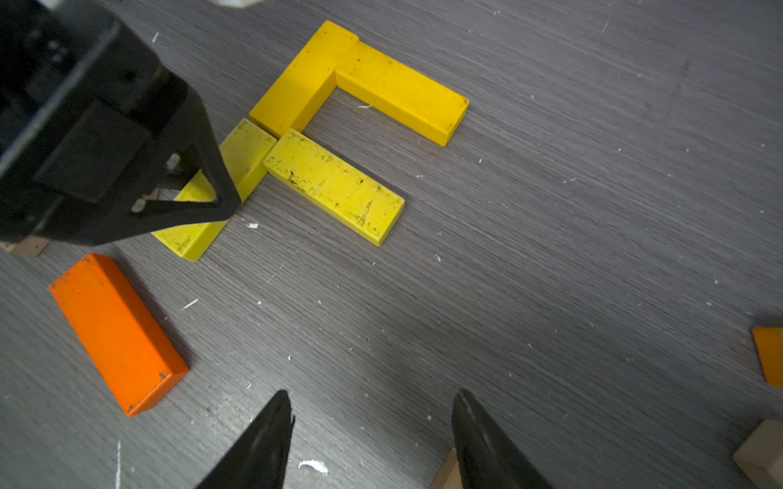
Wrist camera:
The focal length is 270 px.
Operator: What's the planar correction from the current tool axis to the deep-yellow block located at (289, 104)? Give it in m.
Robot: Left 0.062 metres, up 0.086 metres.
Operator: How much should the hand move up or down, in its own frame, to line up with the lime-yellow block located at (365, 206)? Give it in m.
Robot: Up 0.035 metres.
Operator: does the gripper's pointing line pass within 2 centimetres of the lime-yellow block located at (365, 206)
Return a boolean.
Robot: False
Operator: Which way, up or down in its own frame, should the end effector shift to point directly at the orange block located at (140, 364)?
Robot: Down.
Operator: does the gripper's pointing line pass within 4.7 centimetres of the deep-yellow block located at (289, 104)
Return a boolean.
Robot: False
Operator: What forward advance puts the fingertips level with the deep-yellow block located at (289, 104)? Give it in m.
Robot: 0.142 metres.
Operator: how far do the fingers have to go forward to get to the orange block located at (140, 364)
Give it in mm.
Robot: 40 millimetres.
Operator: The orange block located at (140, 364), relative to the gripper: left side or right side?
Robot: Left.
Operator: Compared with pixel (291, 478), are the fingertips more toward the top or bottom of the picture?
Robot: Top.
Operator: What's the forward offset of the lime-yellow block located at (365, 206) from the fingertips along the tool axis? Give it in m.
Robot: 0.094 metres.
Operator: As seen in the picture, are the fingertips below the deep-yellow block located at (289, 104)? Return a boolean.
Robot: True.
